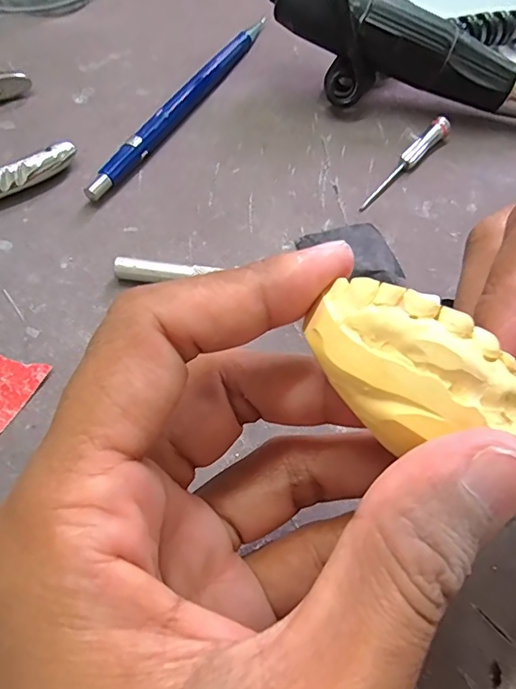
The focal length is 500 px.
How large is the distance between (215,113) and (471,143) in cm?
11.7

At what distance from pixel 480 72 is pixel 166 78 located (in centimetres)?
14.0

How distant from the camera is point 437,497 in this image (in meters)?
0.08

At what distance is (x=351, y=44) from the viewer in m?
0.21

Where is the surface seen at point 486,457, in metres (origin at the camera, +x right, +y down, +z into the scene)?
(0.035, 0.017, 0.077)

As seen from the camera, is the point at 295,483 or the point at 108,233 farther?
the point at 108,233

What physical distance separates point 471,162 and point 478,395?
0.17 meters

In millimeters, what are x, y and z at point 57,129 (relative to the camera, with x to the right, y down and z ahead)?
(-86, -93, 216)

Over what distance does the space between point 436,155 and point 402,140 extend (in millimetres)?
17

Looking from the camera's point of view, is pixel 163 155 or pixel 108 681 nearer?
pixel 108 681

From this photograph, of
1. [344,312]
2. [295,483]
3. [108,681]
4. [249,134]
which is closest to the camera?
[108,681]

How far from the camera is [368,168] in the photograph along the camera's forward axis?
21.5 cm

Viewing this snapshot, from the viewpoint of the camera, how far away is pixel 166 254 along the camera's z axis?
189 millimetres

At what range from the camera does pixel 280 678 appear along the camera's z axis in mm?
71

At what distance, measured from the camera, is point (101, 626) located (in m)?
0.07

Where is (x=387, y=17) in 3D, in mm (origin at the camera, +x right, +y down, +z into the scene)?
(52, -132, 204)

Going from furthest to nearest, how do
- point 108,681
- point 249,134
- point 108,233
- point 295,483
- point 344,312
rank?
point 249,134
point 108,233
point 295,483
point 344,312
point 108,681

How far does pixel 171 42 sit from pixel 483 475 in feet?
0.84

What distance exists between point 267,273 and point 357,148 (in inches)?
6.02

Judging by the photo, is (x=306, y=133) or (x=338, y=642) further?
(x=306, y=133)

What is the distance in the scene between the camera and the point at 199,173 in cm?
20.9

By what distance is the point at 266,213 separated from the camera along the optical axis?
201 millimetres

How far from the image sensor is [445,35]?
8.11 inches
